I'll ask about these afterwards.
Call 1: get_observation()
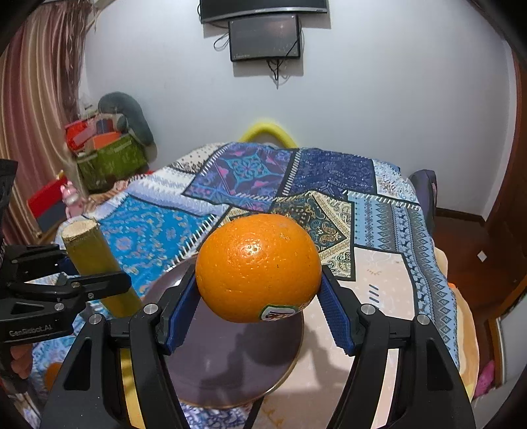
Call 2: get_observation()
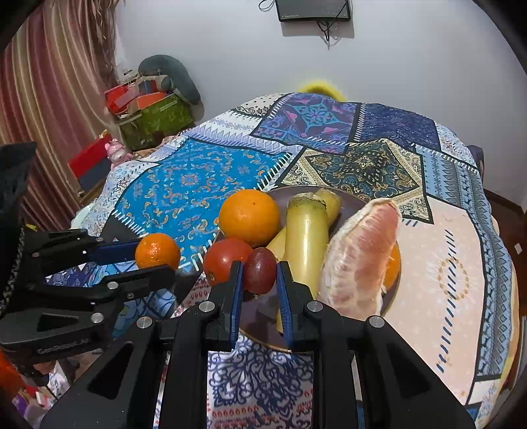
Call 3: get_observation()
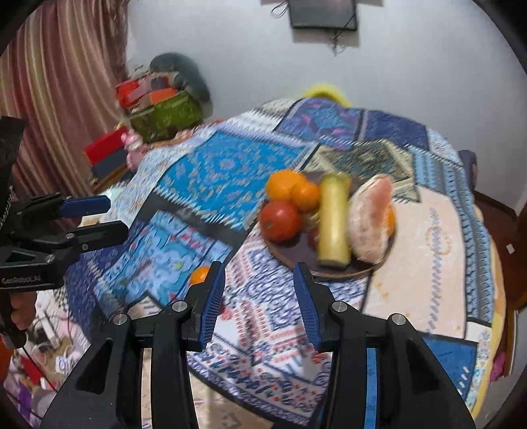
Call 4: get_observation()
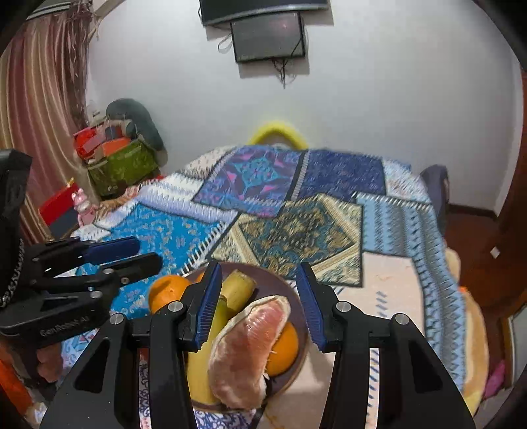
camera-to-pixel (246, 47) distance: 818 millimeters
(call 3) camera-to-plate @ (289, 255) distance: 236 millimeters
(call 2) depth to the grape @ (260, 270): 114 millimeters
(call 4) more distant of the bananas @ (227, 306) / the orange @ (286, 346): The bananas
